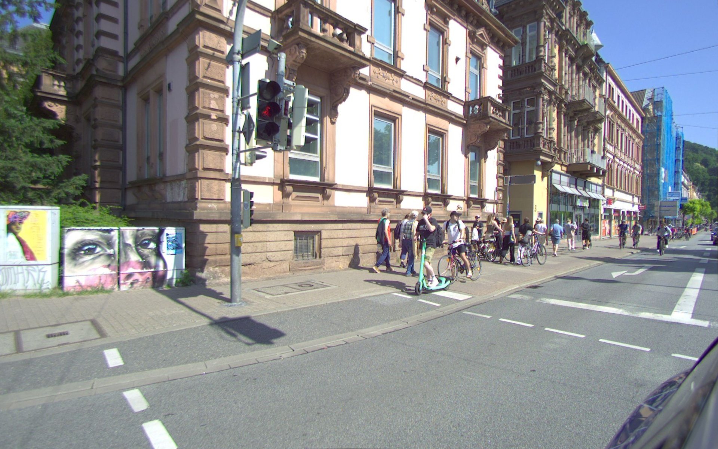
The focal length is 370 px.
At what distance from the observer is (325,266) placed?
10.3 metres

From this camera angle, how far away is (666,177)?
173 feet

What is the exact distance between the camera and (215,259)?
798 centimetres

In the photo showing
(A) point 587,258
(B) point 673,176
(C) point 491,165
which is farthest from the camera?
(B) point 673,176

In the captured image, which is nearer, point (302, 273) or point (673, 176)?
point (302, 273)

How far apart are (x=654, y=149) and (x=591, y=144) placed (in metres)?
32.0

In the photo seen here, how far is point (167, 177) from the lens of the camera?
9.00 m

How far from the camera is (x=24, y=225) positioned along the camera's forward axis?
6.40m

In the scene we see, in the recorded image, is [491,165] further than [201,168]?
Yes

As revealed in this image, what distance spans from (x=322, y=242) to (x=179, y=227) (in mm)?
3584

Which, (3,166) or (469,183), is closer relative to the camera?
(3,166)

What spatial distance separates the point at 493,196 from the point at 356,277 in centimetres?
1137

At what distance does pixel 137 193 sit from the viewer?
1076 cm

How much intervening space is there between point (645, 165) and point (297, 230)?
189 feet

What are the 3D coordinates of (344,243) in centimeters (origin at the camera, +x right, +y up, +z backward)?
(-28, -63, -1077)

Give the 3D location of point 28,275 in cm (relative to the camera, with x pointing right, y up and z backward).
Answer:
(-565, -91, -643)

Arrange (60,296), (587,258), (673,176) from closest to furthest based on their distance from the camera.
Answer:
1. (60,296)
2. (587,258)
3. (673,176)

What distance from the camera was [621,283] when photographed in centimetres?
939

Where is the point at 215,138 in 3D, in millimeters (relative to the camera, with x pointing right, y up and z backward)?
(-2997, 1710, -8054)

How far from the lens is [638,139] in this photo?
46329 millimetres

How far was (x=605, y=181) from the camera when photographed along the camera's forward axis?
3429cm

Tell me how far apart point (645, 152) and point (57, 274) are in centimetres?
6807

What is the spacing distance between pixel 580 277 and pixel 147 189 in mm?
12227
